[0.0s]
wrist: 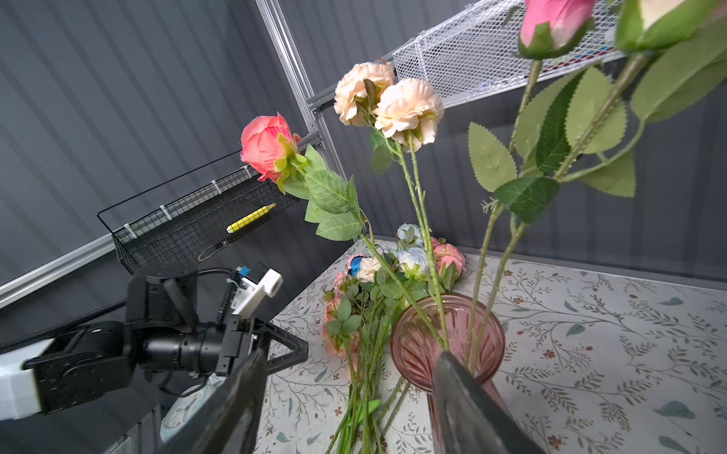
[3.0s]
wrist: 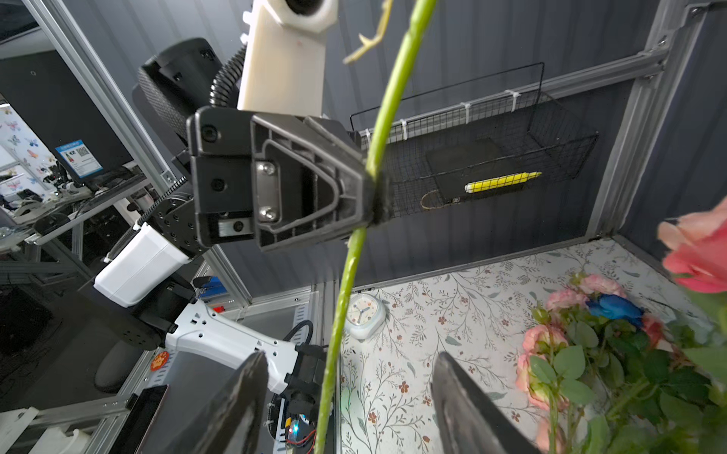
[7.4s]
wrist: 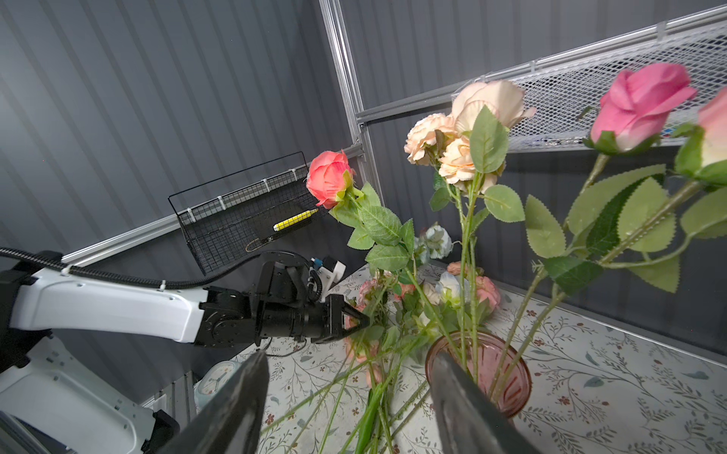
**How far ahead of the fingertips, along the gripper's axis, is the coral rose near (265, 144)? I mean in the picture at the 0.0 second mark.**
0.227 metres.

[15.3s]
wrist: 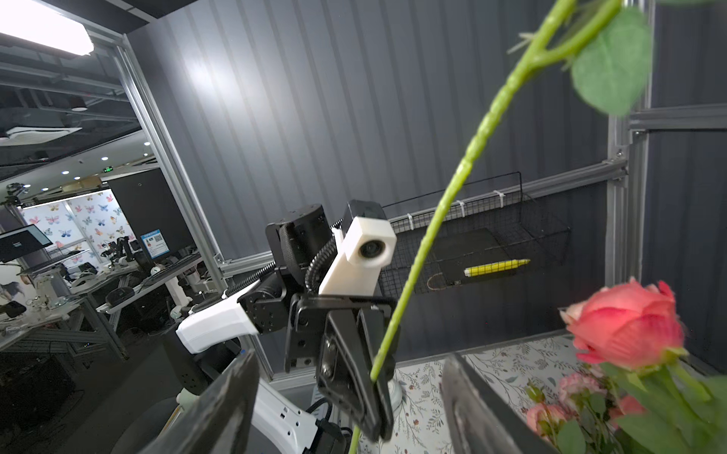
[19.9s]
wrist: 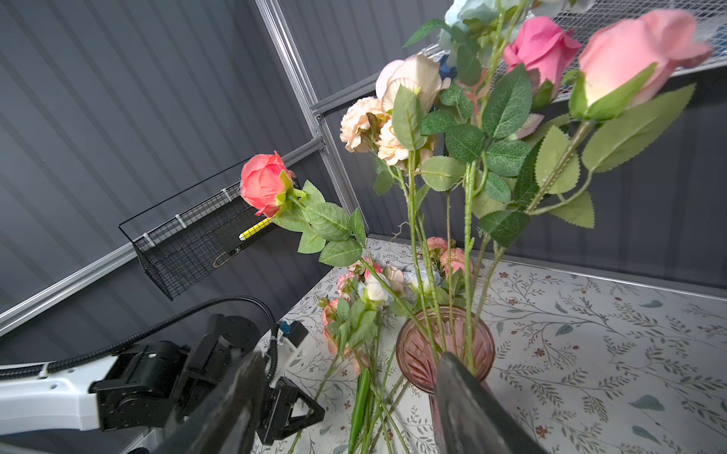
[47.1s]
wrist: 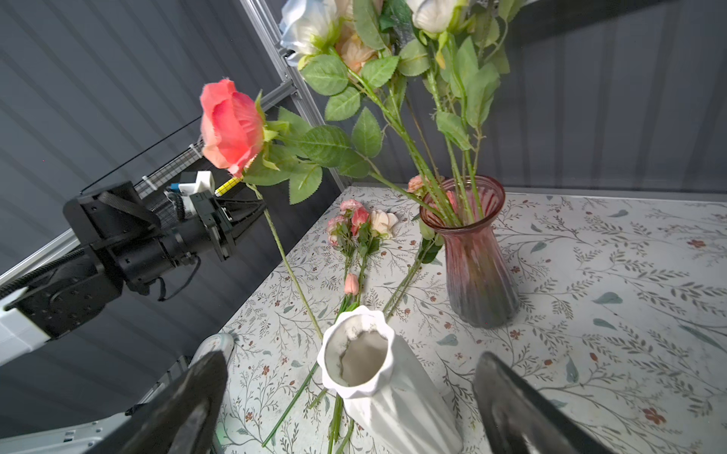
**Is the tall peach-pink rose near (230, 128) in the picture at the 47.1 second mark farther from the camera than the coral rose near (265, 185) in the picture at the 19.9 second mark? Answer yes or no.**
No.

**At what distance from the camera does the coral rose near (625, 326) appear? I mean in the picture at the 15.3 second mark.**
0.181 metres.

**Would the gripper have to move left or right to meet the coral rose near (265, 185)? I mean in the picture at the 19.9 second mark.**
Left.

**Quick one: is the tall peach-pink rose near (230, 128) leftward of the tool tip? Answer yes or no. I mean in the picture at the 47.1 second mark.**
Yes.

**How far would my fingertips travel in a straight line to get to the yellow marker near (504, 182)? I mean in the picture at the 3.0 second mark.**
0.444 metres.

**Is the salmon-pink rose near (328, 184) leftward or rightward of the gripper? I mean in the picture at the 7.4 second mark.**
Left.

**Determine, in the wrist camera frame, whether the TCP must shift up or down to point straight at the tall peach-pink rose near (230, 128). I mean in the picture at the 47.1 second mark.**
Up.

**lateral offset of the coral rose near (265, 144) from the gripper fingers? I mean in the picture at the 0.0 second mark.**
0.090 metres to the left.

